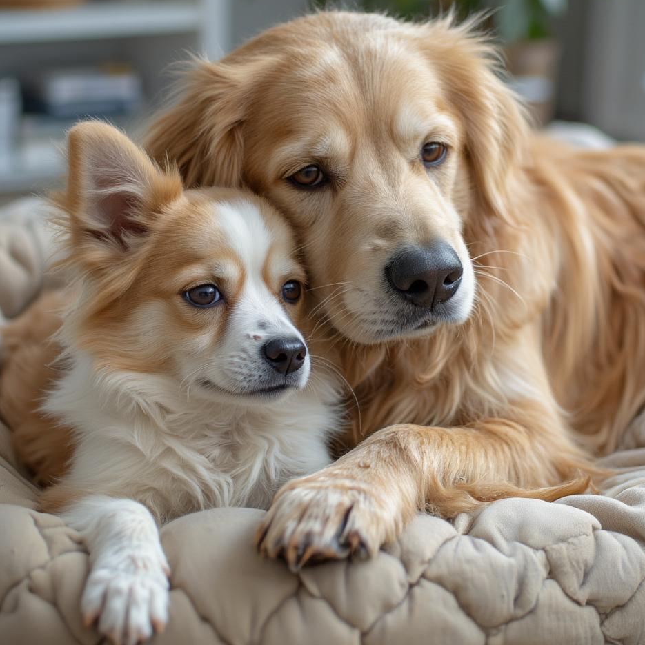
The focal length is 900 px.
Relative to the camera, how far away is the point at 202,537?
115 cm

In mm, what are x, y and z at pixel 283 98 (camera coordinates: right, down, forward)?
(-61, -354, 1422)

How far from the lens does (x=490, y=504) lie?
129cm

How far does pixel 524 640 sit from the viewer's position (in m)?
1.12

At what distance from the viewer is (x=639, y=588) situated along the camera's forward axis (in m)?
1.18

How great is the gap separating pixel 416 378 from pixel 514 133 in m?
0.48

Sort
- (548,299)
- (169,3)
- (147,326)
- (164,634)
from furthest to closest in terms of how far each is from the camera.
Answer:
(169,3) > (548,299) > (147,326) > (164,634)

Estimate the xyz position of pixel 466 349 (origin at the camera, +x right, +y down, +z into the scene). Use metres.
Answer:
(0.25, 0.05, 1.56)

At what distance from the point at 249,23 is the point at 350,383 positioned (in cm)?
287

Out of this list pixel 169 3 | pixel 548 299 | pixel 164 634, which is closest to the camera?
pixel 164 634

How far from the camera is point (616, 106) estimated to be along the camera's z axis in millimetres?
3648

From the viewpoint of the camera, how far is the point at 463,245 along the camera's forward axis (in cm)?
142

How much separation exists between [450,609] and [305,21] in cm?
99

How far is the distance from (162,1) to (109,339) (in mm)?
2314

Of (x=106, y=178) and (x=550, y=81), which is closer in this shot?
(x=106, y=178)

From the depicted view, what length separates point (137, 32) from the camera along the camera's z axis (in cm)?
320

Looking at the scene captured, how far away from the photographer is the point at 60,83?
10.7ft

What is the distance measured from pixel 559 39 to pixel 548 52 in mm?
622

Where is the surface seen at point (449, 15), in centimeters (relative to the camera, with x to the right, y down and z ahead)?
(24, -58, 169)

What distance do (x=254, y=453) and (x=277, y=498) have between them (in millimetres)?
219

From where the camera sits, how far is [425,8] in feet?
10.9

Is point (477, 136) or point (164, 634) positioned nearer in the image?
point (164, 634)

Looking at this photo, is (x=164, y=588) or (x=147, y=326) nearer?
(x=164, y=588)
